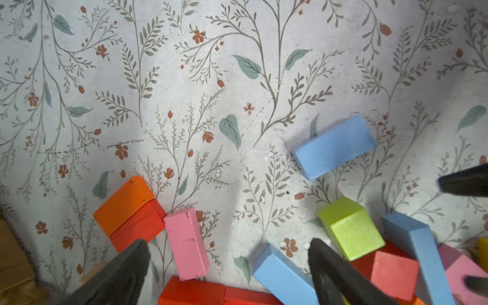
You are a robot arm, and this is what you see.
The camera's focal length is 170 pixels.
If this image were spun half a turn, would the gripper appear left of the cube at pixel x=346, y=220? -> No.
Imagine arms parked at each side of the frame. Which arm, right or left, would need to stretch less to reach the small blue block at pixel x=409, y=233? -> Right.
